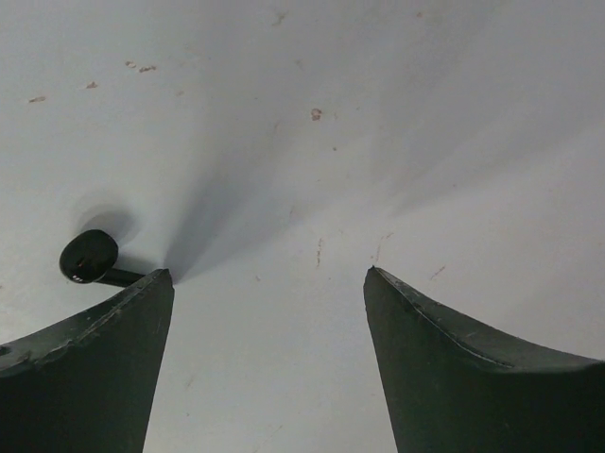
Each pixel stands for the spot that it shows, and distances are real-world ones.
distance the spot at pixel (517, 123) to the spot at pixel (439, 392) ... 133 millimetres
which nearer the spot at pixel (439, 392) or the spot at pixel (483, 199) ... The spot at pixel (439, 392)
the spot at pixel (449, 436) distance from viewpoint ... 82 millimetres
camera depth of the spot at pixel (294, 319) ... 181 millimetres
